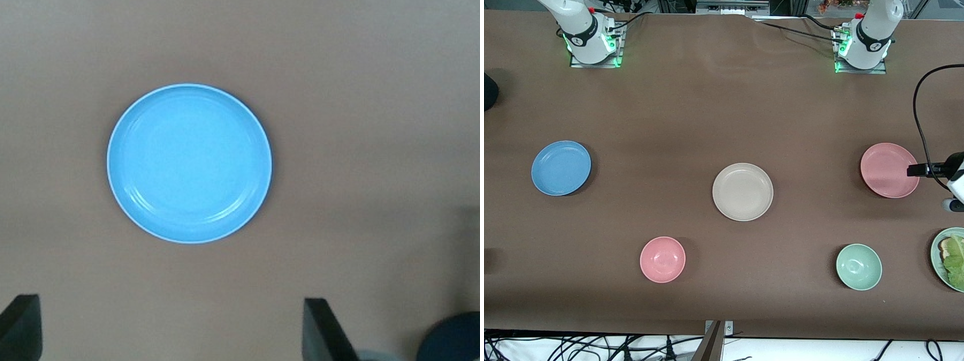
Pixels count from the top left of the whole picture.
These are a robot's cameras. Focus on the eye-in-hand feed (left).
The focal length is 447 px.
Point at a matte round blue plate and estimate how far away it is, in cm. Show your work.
Location: (189, 163)
Endpoints: (106, 163), (272, 163)
Apparent size = 272 - 106 = 166 px
Physical size ≈ 20.2 cm
Distance = focal length * physical size / apparent size = 447 * 20.2 / 166 = 54.4 cm
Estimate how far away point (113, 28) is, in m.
0.530
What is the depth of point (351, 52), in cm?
52.5
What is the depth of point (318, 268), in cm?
58.7
